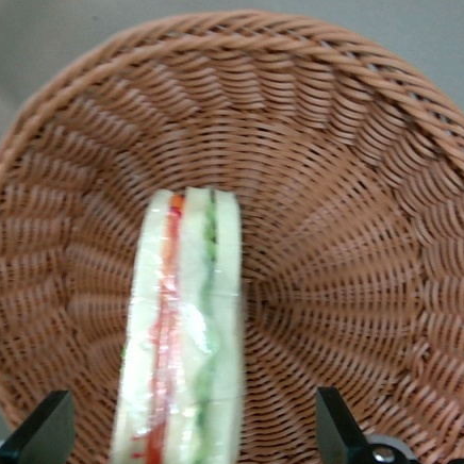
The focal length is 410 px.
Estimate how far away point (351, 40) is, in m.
0.179
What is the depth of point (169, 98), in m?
0.226
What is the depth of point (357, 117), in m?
0.203
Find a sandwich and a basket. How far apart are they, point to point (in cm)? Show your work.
Sandwich: at (182, 354), depth: about 17.6 cm
Basket: at (390, 249), depth: about 23.0 cm
Gap in the image plane: about 11.9 cm
Depth gap = 23.0 - 17.6 = 5.4 cm
Straight-line distance = sqrt(gap in the image plane^2 + depth gap^2) = sqrt(11.9^2 + 5.4^2) = 13.1 cm
